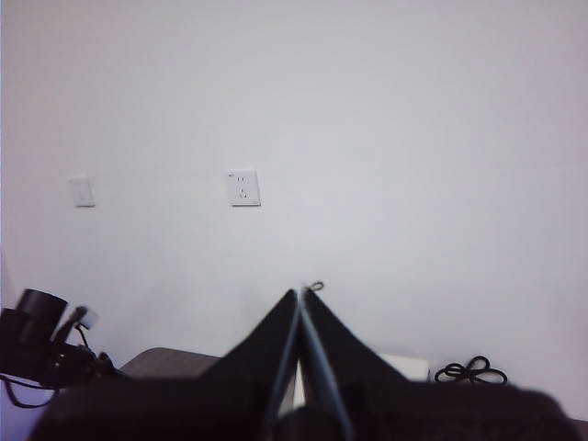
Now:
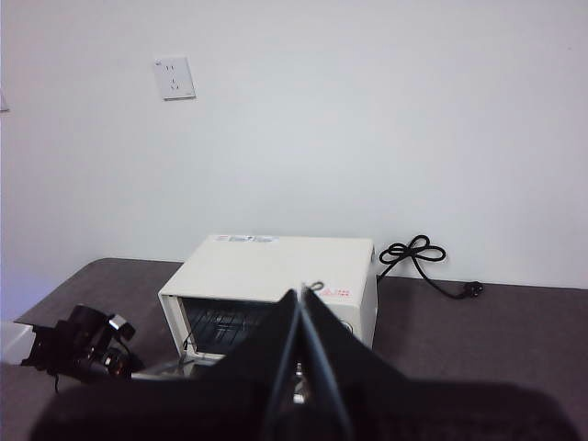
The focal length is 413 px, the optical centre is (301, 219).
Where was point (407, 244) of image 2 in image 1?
[465, 365]
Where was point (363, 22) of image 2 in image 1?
[420, 149]
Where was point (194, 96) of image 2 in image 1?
[259, 204]
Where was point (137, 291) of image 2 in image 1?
hidden
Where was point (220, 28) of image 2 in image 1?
[288, 149]
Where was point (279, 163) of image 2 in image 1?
[334, 269]
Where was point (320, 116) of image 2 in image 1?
[376, 229]
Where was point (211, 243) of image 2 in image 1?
hidden
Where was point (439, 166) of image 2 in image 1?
[498, 287]
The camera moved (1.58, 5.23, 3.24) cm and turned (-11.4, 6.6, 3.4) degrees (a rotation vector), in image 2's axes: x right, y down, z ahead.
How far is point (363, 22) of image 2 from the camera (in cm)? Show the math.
Match in image 1: (420, 149)
Lens distortion: small
Corrected for the turn = (420, 149) rotated by (11.4, -6.6, -3.4) degrees = (368, 57)
Parallax in y = 57 − 22 = 35 px
Pixels from centre = 57 − 219 = -162 px
Depth = (focal length × move down − pixels from centre × move ahead) / parallax = (413 × 5.23 − (-162) × 3.24) / 35 = (2159.99 − (-524.88)) / 35 = 2684.87 / 35 = 76.7 cm
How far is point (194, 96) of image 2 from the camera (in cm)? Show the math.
Match in image 1: (259, 204)
Lens distortion: small
Corrected for the turn = (259, 204) rotated by (11.4, -6.6, -3.4) degrees = (205, 123)
Parallax in y = 123 − 96 = 27 px
Pixels from centre = 123 − 219 = -96 px
Depth = (focal length × move down − pixels from centre × move ahead) / parallax = (413 × 5.23 − (-96) × 3.24) / 27 = (2159.99 − (-311.04)) / 27 = 2471.03 / 27 = 91.5 cm
